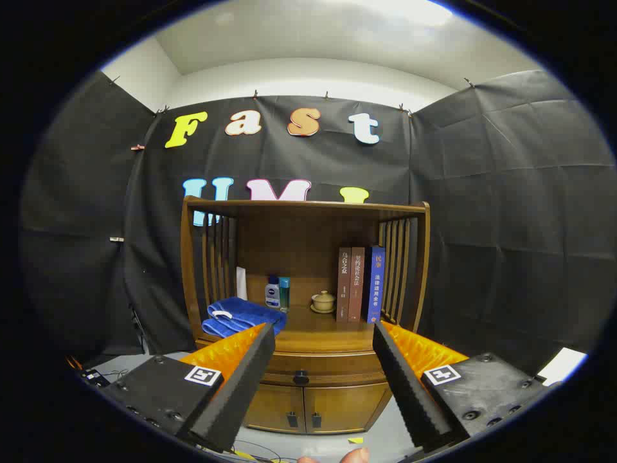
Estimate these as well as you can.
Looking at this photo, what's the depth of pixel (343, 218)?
71.1 centimeters

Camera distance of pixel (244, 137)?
111.8 centimeters

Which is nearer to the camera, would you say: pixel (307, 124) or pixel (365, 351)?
pixel (365, 351)

